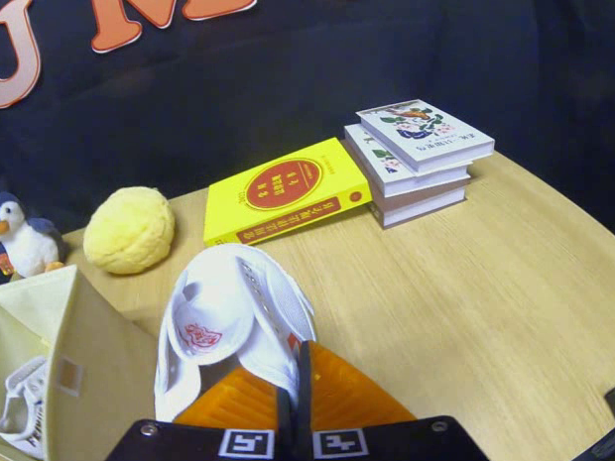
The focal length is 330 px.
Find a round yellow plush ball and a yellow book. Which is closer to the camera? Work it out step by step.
Round yellow plush ball: at (130, 229), depth ≈ 45.2 cm
Yellow book: at (307, 186), depth ≈ 49.9 cm
Depths: 45.2 < 49.9
Closer: round yellow plush ball
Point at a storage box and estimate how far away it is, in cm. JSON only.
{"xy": [42, 315], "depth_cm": 29.8}
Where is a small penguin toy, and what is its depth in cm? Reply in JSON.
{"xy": [29, 251], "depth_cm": 48.4}
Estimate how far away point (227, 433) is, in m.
0.065
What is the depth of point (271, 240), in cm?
51.0
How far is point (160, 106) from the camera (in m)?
0.632
